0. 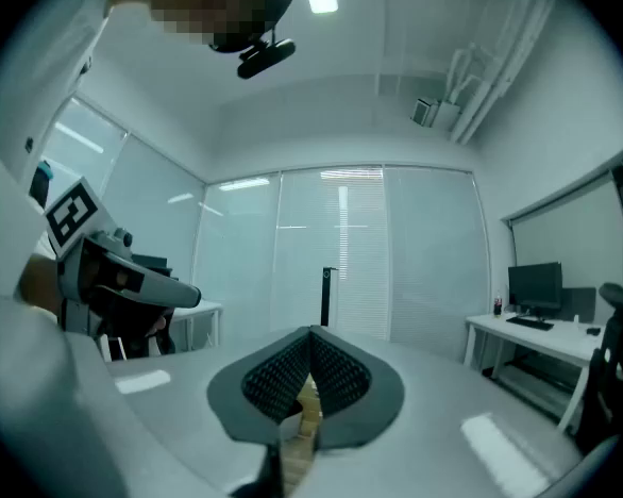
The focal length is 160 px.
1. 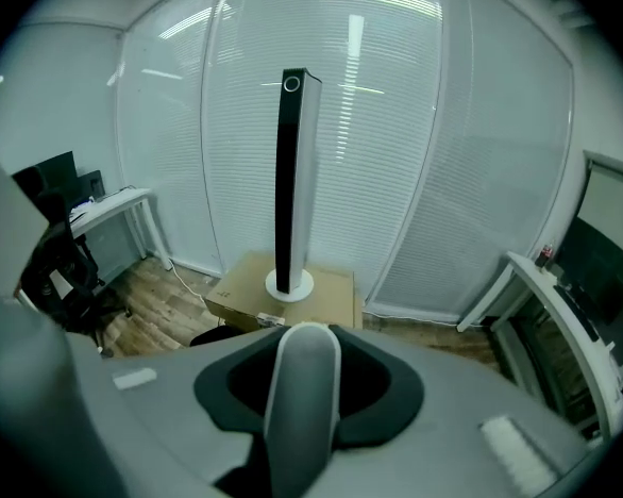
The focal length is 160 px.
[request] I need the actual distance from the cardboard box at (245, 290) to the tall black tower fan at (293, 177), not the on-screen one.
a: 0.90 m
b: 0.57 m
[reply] b: 0.57 m
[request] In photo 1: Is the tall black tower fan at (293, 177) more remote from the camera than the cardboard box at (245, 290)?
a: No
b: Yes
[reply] a: No
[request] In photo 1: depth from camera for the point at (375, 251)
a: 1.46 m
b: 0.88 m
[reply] b: 0.88 m
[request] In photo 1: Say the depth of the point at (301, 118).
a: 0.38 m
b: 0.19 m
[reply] a: 0.38 m
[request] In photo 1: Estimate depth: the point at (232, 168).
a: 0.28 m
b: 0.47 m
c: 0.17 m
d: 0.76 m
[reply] d: 0.76 m
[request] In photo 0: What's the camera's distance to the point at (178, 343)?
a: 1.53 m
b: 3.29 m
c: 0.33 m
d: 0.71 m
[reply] a: 1.53 m
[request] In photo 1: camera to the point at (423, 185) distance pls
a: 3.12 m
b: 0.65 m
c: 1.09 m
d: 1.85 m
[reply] b: 0.65 m
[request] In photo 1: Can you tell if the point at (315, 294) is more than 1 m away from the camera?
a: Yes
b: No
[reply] b: No
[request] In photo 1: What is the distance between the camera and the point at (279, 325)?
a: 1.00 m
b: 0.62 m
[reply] b: 0.62 m
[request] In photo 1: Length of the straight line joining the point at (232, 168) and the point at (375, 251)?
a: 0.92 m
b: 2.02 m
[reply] a: 0.92 m
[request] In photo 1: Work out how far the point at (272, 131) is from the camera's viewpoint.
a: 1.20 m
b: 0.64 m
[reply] b: 0.64 m
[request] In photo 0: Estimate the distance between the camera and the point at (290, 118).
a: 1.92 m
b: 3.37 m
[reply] a: 1.92 m
